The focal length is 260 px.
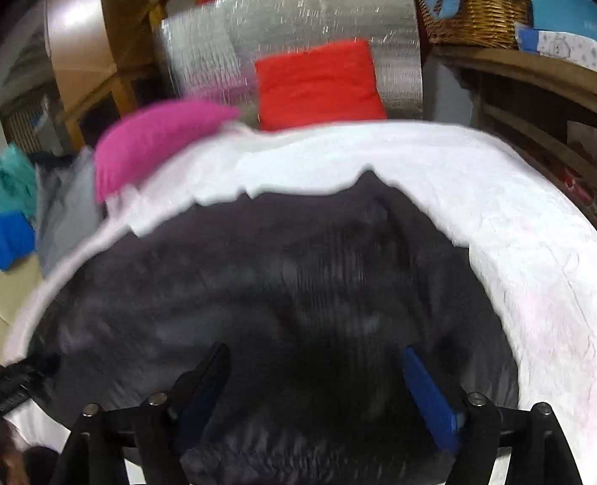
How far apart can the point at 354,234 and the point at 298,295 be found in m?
0.07

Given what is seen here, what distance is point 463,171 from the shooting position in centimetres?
35.9

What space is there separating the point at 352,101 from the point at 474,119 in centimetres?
57.8

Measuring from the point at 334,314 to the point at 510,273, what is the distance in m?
0.21

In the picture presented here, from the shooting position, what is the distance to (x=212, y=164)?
58.7 centimetres

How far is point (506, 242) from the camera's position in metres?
0.23

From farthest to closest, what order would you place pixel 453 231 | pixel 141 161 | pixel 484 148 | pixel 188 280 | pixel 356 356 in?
pixel 141 161
pixel 484 148
pixel 453 231
pixel 188 280
pixel 356 356

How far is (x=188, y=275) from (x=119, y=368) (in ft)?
0.30

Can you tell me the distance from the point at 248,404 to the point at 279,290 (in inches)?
2.95

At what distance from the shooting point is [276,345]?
0.14 meters

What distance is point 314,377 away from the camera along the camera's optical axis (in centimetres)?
12.0

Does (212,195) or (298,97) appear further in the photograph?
(298,97)

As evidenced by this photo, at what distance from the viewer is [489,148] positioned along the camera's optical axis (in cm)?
42.0

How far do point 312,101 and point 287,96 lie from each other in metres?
0.09

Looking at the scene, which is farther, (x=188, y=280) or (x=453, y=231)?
(x=453, y=231)

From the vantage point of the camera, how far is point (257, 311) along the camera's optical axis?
0.16 meters

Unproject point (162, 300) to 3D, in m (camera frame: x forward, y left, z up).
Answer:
(0.178, 0.105, -0.042)

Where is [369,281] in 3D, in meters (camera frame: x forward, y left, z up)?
(0.160, -0.045, -0.025)

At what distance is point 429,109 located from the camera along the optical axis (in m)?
0.86

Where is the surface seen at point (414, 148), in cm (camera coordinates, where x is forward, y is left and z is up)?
(44.6, -21.8, 18.7)

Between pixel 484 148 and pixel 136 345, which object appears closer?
pixel 136 345

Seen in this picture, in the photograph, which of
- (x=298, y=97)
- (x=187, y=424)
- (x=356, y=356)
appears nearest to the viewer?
(x=187, y=424)

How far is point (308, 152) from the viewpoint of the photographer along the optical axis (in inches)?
20.78
